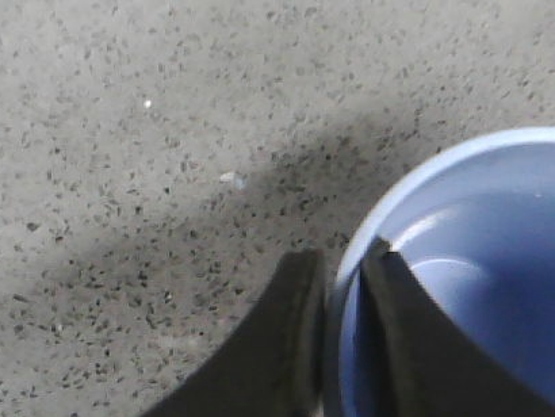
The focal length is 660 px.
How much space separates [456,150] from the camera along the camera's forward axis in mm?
126

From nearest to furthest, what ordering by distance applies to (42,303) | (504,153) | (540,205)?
1. (504,153)
2. (540,205)
3. (42,303)

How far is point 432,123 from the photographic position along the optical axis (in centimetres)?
22.8

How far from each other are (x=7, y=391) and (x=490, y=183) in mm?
151

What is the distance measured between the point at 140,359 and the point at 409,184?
11.9 centimetres

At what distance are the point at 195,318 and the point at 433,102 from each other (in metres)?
0.109

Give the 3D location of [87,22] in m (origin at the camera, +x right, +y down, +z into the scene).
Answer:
(-0.064, -0.063, 0.228)

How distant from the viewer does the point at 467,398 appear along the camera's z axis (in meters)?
0.074

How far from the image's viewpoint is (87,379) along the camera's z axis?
209mm

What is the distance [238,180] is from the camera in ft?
0.727

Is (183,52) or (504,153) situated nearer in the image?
(504,153)

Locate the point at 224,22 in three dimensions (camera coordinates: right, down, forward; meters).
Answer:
(-0.019, -0.065, 0.231)

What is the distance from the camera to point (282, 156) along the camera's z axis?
8.81 inches

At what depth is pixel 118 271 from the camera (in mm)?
215

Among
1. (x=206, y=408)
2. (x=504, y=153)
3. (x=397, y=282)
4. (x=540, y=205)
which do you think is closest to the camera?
(x=206, y=408)

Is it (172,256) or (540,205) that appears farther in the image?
(172,256)

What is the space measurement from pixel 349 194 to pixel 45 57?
111 millimetres

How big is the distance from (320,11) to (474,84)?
62mm

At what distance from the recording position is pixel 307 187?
0.730 ft

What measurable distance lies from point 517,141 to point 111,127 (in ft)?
0.462

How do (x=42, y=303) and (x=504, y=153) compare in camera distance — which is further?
(x=42, y=303)

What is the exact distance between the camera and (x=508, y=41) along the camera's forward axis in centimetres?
23.6

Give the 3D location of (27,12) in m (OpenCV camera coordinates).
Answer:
(-0.083, -0.066, 0.227)
